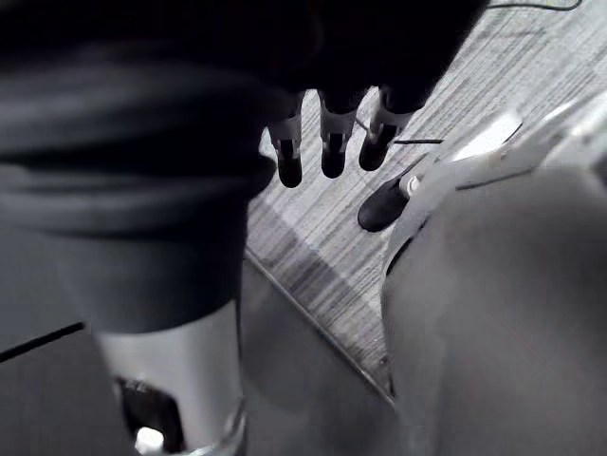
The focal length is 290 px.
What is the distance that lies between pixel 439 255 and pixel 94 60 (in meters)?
0.110

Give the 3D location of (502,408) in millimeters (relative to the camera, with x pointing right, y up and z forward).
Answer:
(47, -38, 65)

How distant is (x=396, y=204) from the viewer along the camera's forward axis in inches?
21.40

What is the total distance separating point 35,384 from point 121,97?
0.148 metres

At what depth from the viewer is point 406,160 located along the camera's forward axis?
551 millimetres

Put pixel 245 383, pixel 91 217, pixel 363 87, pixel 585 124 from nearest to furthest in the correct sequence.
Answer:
pixel 91 217, pixel 363 87, pixel 585 124, pixel 245 383

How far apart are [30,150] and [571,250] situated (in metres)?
0.111

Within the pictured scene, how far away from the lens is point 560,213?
0.257 ft

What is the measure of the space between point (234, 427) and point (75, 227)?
0.215ft

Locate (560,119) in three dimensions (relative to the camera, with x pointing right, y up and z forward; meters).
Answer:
(0.115, 0.052, 0.124)

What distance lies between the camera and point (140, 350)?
6.2cm

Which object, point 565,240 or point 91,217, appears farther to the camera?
point 565,240

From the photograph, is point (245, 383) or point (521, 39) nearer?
point (245, 383)

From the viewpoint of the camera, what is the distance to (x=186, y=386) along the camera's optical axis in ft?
0.222

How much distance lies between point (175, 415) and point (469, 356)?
76 millimetres

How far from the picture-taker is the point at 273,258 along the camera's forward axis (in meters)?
0.652

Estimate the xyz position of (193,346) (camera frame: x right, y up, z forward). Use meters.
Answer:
(-0.023, -0.024, 0.065)

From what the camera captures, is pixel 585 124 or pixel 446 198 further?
pixel 446 198

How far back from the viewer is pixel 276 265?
0.652 meters

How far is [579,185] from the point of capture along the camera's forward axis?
0.259 feet

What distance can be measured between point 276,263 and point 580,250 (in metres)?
0.596

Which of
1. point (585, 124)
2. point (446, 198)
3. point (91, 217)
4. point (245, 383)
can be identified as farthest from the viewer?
point (245, 383)

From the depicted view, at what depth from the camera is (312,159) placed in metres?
0.603
